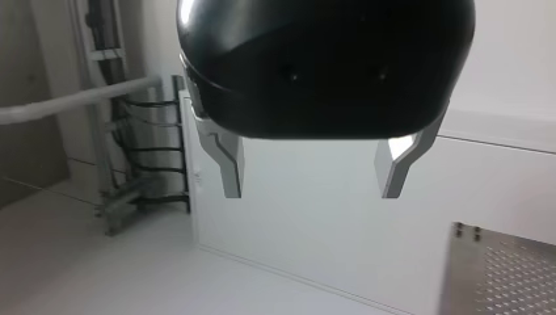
depth at the spot at x=463, y=273 (cm)	61
the spot at x=213, y=194 depth (from camera) (cm)	162
larger camera distance the spot at x=320, y=204 or the spot at x=518, y=145	spot at x=320, y=204
